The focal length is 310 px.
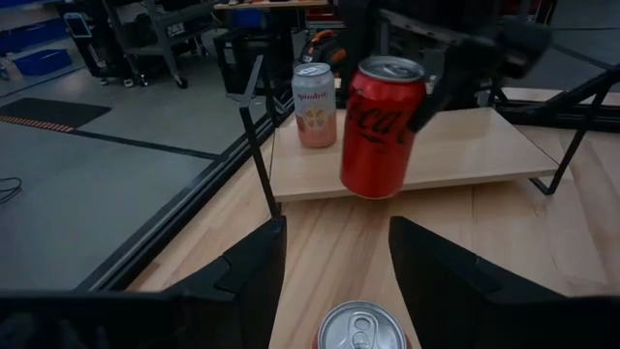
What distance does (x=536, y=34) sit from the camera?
21.2 cm

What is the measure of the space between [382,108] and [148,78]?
4.22 meters

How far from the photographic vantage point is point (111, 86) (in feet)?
12.43

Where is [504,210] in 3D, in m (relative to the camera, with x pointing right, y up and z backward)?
(0.268, -0.047, -0.434)

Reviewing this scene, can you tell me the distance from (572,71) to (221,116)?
3.15 m

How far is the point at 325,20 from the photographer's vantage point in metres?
3.31

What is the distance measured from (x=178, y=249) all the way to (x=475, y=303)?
0.44m

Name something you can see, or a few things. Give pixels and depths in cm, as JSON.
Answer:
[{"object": "shelf", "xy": [437, 150], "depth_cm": 48.3}, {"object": "red cola can", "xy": [381, 126], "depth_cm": 26.3}, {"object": "pale peach can", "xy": [314, 105], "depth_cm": 47.0}]

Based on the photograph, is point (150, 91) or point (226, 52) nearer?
point (226, 52)

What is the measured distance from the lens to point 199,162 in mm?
2269

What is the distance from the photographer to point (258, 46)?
2.83 m

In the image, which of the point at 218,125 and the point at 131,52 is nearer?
the point at 218,125

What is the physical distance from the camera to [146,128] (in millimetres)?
2784

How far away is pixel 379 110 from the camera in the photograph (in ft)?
0.84

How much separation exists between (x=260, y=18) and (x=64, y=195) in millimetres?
2173

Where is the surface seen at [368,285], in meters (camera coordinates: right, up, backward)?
(0.065, -0.124, -0.360)

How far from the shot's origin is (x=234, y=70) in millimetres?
3081
